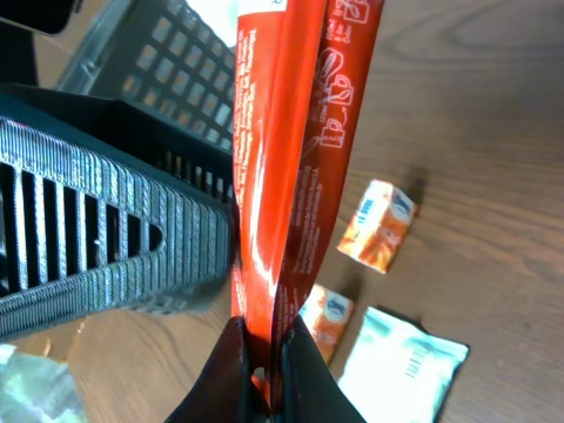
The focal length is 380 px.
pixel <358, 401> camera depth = 0.31 meters
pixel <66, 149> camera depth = 0.07 meters
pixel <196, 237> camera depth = 0.08 meters
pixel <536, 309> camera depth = 0.28 meters
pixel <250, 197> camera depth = 0.08 meters
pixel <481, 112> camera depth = 0.37 meters
